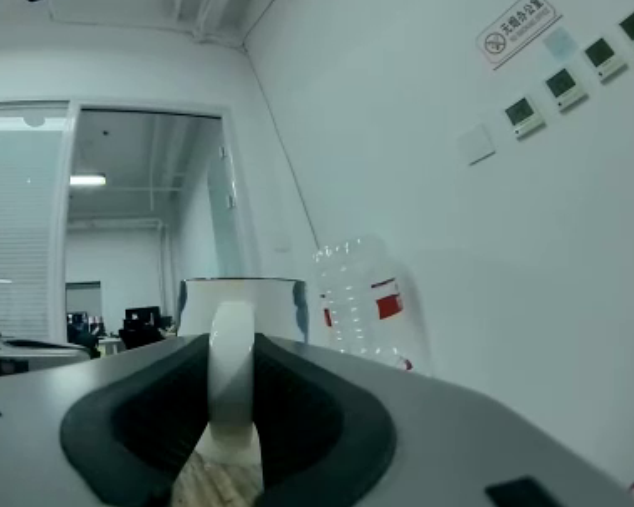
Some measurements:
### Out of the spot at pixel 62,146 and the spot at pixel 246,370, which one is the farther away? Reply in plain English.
The spot at pixel 62,146, I'd say.

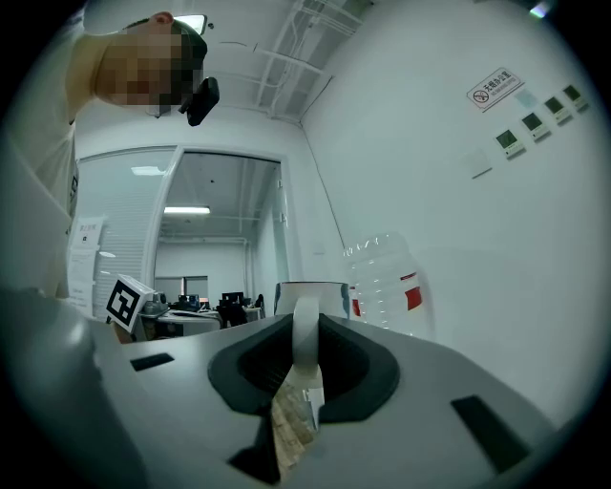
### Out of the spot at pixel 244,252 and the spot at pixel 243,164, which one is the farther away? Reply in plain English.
The spot at pixel 244,252, I'd say.

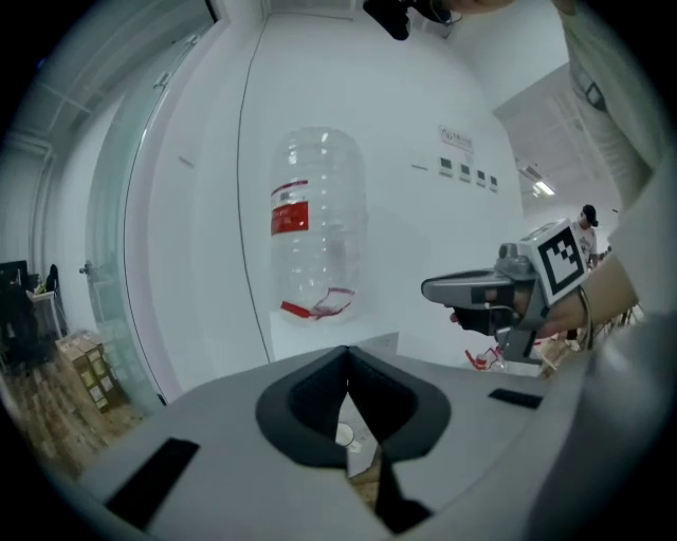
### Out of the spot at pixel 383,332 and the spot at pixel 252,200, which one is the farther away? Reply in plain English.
The spot at pixel 252,200, I'd say.

